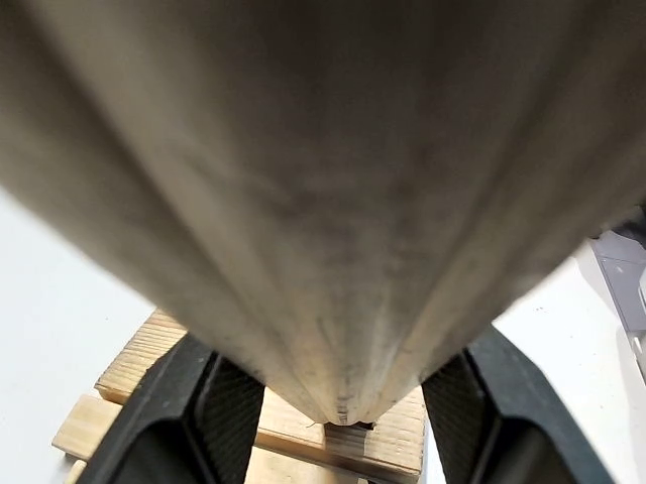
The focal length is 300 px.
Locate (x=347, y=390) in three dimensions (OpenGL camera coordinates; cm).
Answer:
(0.3, -3.1, -7.3)

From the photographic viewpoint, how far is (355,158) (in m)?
0.032

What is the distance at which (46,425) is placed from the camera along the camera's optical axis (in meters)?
0.217

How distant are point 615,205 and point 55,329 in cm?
37.9

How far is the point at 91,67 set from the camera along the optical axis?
2.9 centimetres

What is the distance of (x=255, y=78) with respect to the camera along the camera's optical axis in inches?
1.12

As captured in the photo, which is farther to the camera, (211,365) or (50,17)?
(211,365)

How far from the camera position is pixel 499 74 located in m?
0.029

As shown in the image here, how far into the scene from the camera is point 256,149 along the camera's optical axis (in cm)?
3.2

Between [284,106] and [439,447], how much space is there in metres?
0.082

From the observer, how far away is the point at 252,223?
3.7 centimetres

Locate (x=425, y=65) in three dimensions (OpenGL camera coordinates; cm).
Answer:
(0.8, 1.8, -2.8)

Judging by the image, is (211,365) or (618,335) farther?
(618,335)

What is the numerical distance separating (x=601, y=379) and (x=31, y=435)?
0.428 metres

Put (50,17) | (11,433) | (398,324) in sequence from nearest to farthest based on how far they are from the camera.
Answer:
(50,17)
(398,324)
(11,433)

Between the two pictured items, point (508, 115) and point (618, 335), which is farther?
point (618, 335)

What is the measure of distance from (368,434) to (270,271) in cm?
12.0

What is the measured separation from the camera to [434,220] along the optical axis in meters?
0.037

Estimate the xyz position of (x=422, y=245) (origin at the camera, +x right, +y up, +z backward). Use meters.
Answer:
(0.012, 0.002, -0.040)

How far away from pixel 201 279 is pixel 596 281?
39.3cm

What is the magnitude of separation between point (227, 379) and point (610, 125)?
2.85 inches

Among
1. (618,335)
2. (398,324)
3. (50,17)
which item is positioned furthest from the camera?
(618,335)

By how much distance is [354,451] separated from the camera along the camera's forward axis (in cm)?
13.2
